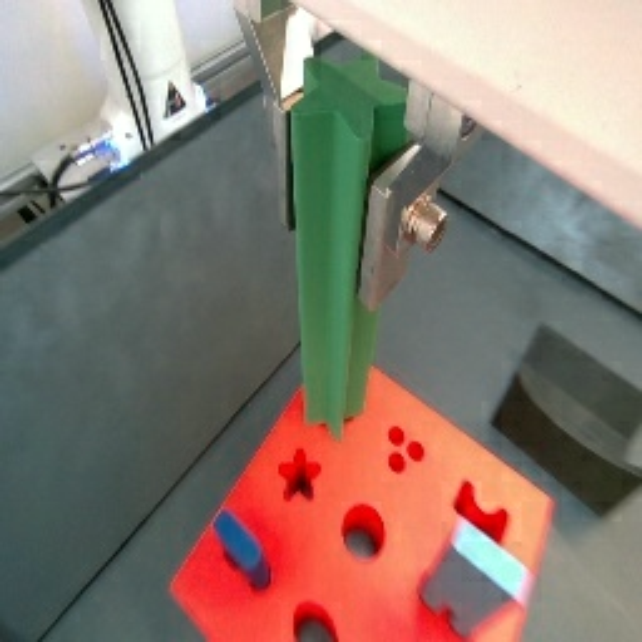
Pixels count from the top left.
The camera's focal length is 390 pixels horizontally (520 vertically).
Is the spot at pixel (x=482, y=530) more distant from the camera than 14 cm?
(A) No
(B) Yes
(B)
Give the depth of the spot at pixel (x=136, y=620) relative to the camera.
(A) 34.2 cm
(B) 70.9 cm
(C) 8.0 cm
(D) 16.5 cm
(A)
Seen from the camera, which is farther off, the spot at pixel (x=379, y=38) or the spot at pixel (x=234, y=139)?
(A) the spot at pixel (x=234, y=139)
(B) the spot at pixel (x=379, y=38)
(A)
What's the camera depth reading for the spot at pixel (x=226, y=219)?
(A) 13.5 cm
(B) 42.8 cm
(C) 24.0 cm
(B)
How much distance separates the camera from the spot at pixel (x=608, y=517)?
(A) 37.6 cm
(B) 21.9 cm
(A)
